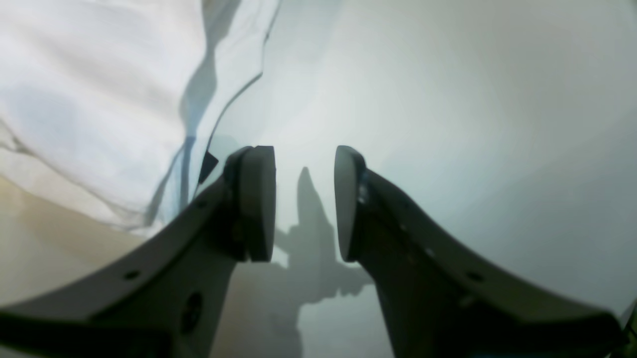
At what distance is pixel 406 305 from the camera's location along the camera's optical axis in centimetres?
6.9

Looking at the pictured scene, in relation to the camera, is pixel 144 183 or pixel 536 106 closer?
pixel 144 183

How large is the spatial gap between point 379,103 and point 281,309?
16.2 cm

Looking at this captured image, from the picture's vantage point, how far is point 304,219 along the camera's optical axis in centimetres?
19.0

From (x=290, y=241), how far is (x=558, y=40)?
0.25 metres

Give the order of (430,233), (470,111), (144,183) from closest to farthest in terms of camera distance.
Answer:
(430,233)
(144,183)
(470,111)

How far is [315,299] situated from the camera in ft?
0.66

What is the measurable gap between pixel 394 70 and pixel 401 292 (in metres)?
0.16

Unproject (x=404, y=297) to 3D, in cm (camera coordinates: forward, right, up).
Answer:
(7.0, 2.3, -3.0)

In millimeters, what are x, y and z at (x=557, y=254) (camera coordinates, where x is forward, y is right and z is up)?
(226, 201, -63)

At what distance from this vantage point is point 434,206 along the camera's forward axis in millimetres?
203

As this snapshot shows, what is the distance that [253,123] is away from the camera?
17.6 centimetres

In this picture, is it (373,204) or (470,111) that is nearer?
(373,204)

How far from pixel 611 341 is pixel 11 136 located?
25.0 cm

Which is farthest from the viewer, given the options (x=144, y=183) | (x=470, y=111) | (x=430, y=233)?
(x=470, y=111)

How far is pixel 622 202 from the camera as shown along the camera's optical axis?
9.04 inches

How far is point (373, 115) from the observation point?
0.19 metres

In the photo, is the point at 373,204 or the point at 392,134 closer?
the point at 373,204

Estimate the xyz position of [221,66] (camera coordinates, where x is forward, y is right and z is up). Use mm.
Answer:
(169, -59, 70)

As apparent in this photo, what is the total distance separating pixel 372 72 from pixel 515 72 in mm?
110

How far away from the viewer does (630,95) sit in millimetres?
217

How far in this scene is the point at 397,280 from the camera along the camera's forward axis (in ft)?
0.24

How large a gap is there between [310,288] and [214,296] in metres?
0.13
